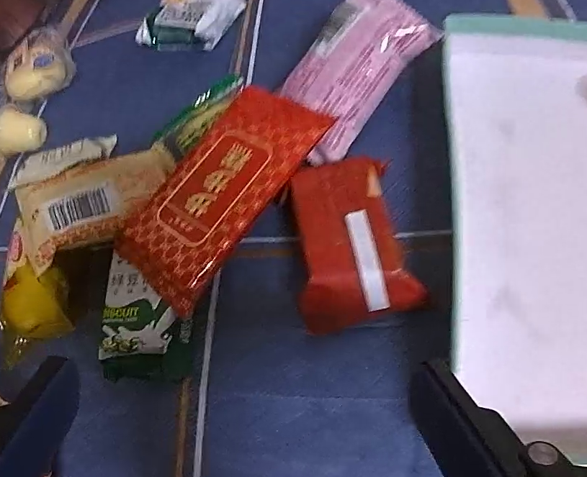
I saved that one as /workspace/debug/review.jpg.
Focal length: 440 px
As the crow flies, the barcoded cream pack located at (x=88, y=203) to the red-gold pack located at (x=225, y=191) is 2.8 in.
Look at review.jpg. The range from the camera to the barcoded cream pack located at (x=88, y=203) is 8.0 in.
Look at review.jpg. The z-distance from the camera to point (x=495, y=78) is 9.2 in.
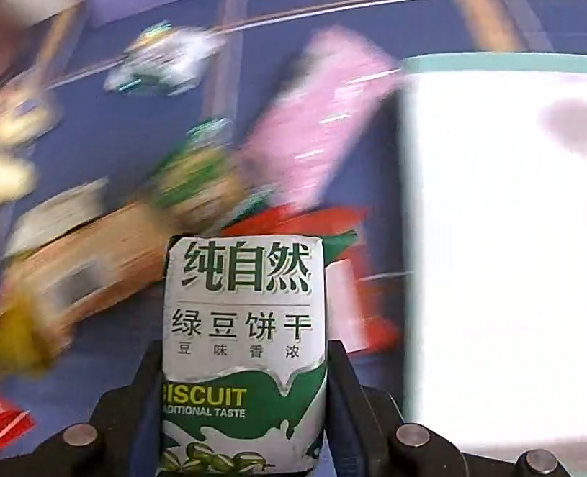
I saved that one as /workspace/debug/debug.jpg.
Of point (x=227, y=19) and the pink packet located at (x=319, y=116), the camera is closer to the pink packet located at (x=319, y=116).
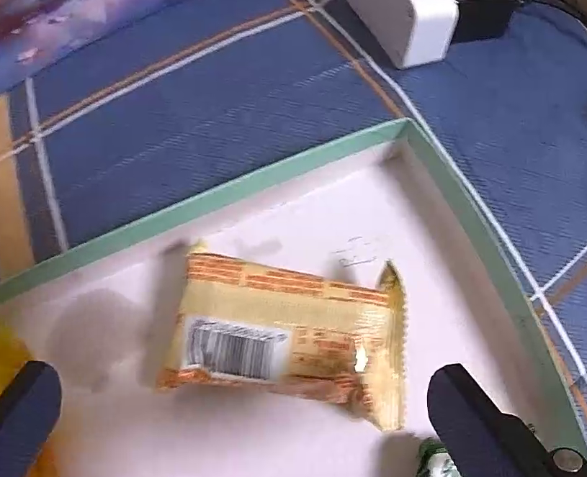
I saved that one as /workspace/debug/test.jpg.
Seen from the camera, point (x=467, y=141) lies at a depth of 8.9 in.
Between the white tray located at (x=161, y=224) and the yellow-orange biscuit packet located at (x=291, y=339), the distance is 3.2 in.
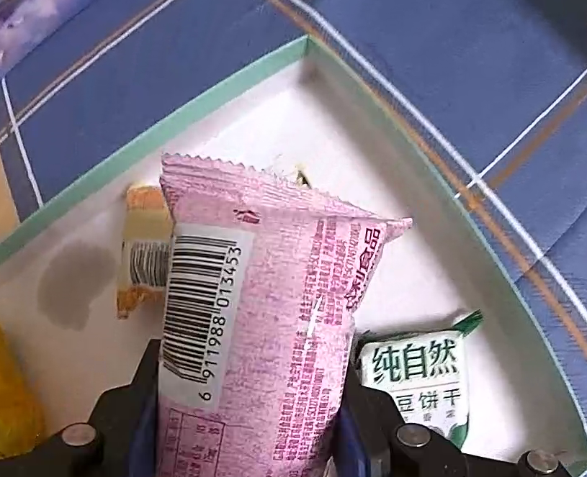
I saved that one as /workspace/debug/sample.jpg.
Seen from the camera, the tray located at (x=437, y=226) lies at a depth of 7.4 in.
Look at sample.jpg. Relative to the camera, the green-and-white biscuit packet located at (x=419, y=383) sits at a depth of 6.1 in.
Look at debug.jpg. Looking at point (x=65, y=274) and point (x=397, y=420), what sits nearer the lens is point (x=397, y=420).
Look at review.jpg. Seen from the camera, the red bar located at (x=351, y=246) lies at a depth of 7.4 in.
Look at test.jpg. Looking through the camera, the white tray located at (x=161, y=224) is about 7.5 in away.
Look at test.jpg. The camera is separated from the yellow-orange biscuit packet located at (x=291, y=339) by 6.0 in.
